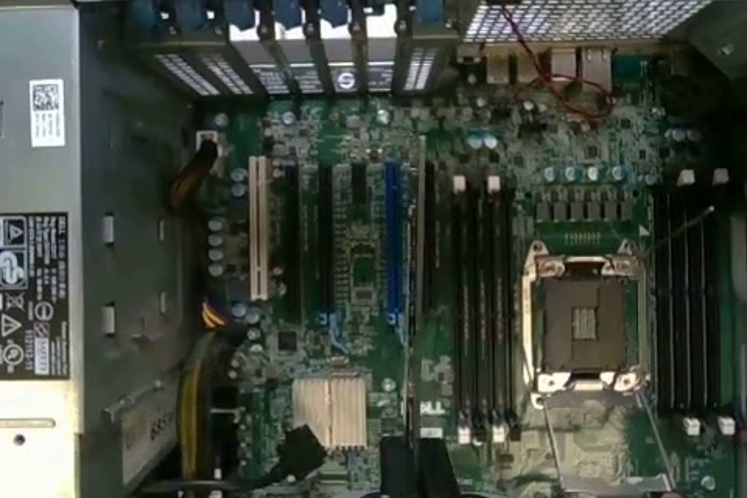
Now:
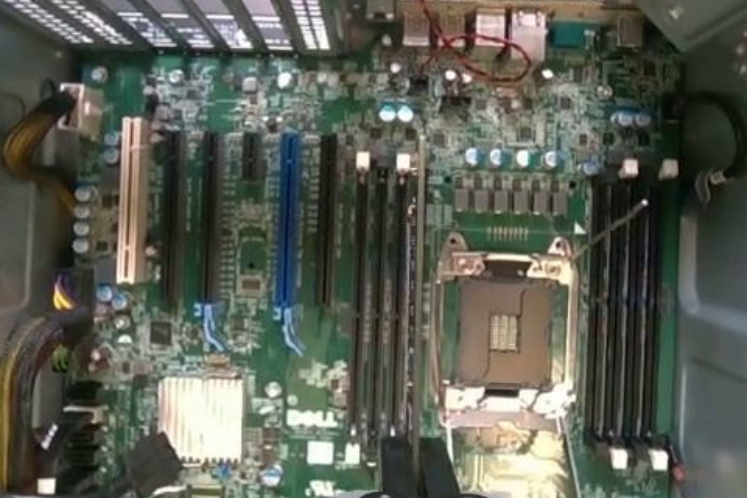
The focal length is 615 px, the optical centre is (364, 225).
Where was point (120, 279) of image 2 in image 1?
[254, 296]
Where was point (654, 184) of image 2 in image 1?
[707, 190]
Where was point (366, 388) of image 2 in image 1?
[469, 378]
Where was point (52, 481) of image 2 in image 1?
[219, 472]
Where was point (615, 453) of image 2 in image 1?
[689, 422]
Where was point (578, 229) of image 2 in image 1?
[642, 231]
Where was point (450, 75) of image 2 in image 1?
[528, 105]
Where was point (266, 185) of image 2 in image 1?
[372, 208]
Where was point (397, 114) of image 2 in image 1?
[484, 141]
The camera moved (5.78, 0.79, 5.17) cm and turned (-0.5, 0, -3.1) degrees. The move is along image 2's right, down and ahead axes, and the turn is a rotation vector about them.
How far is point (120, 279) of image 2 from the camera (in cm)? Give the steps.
Match in image 1: (254, 296)
Lens distortion: small
Corrected for the turn = (254, 296) rotated by (0.5, 0, 3.1) degrees = (251, 285)
Disparity in x = 251 - 120 = 131 px
Pixels from centre = 251 - 364 = -113 px
Depth = (focal length * move right - pixels from centre * move ahead) / disparity = (615 * 5.78 - (-113) * 5.17) / 131 = (3554.7 - (-584.21)) / 131 = 4138.91 / 131 = 31.6 cm
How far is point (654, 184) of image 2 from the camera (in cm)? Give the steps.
Match in image 1: (707, 190)
Lens distortion: small
Corrected for the turn = (707, 190) rotated by (0.5, 0, 3.1) degrees = (709, 203)
Disparity in x = 709 - 654 = 55 px
Pixels from centre = 709 - 364 = 345 px
Depth = (focal length * move right - pixels from centre * move ahead) / disparity = (615 * 5.78 - 345 * 5.17) / 55 = (3554.7 - 1783.65) / 55 = 1771.05 / 55 = 32.2 cm
